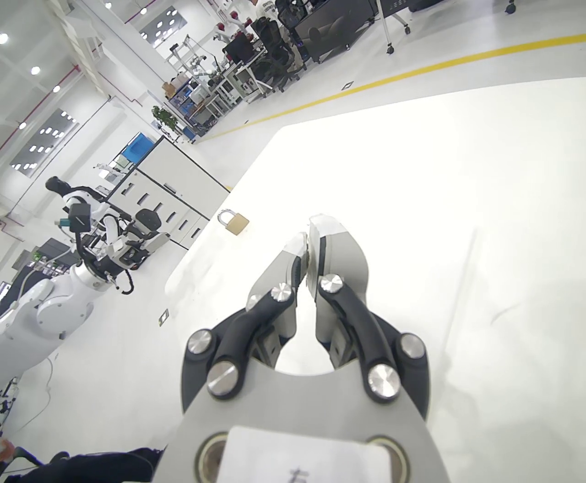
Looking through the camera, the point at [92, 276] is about 0.46 m away.
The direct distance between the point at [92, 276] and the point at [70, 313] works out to 0.09 m.
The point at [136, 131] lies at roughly 5.42 m from the camera.
